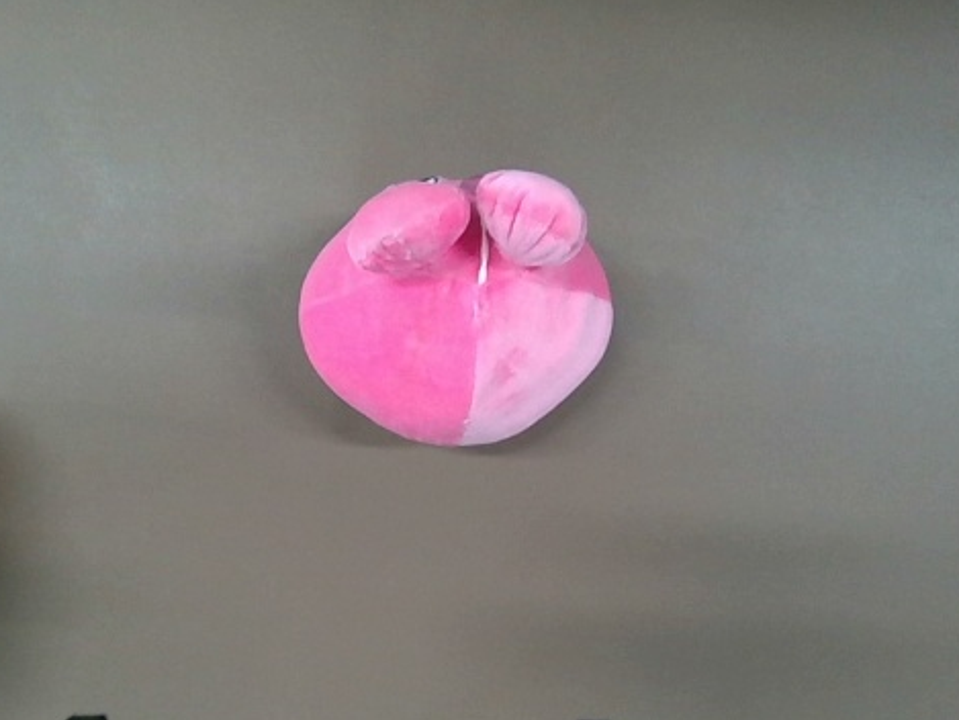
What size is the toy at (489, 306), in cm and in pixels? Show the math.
Real size ~ 17.5 cm
Endpoints: (300, 328), (607, 294)
Size in pixels = sqrt((607 - 300)**2 + (328 - 294)**2) = 309 px
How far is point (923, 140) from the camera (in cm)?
52.1
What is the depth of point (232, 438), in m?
0.56
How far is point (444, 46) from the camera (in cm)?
51.8
